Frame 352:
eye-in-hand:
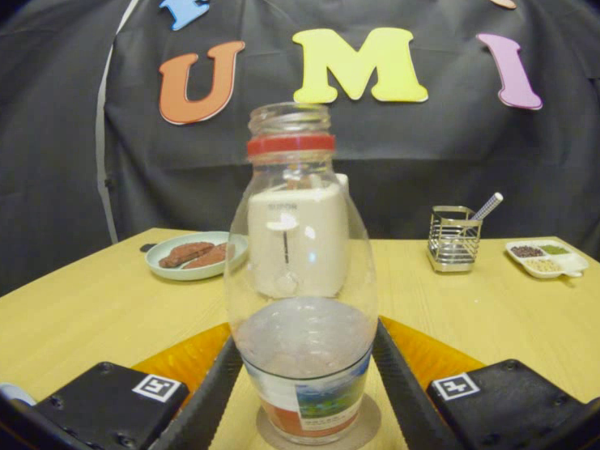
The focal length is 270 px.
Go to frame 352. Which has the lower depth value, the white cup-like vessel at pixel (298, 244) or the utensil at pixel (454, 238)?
The white cup-like vessel

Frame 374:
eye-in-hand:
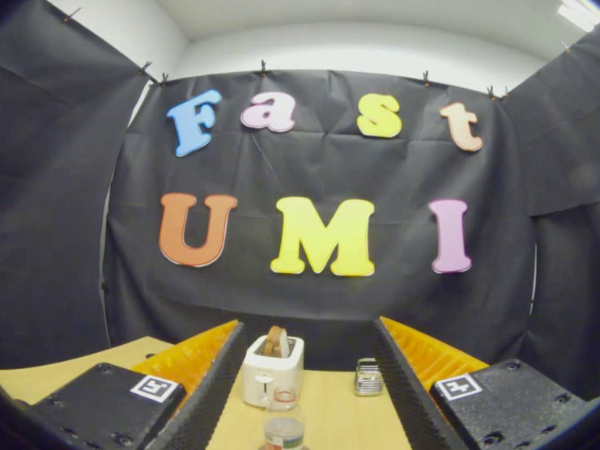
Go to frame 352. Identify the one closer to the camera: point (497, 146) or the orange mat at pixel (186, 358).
The orange mat at pixel (186, 358)

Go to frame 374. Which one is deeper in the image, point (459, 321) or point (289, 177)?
Point (289, 177)

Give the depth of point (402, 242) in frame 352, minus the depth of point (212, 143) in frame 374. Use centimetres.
-56.4 centimetres

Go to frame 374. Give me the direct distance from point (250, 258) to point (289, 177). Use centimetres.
36.9 centimetres

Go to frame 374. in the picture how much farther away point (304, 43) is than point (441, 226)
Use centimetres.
59.5 centimetres

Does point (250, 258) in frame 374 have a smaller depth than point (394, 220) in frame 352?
No

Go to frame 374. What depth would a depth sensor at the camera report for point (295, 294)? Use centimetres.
83.4 centimetres

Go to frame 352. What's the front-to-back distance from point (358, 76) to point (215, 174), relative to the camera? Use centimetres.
14.7 centimetres

